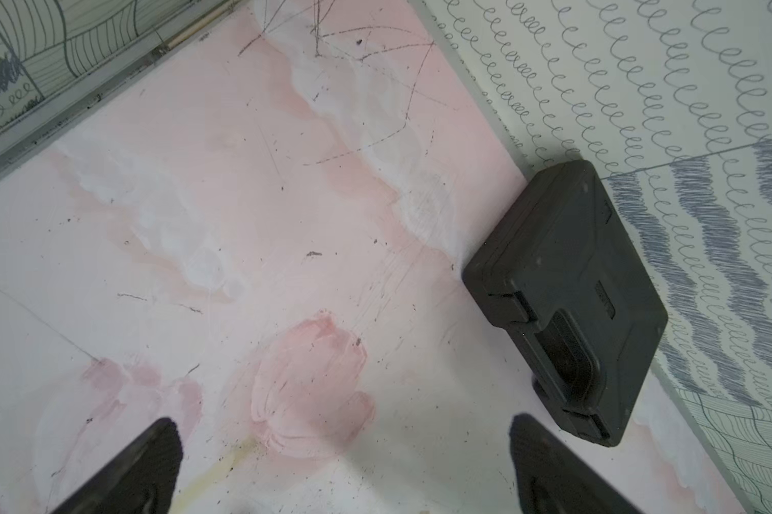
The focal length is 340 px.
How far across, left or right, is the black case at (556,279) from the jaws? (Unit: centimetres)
The lateral move that lines the hand up with the black case at (556,279) is 20.3 cm to the right.
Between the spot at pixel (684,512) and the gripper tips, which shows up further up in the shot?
In the shot, the gripper tips appear further up.
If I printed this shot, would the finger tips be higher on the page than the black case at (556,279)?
No.
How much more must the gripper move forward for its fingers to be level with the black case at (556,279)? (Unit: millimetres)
Counting only the direction the gripper points, the black case at (556,279) is ahead of the jaw tips by 216 mm.
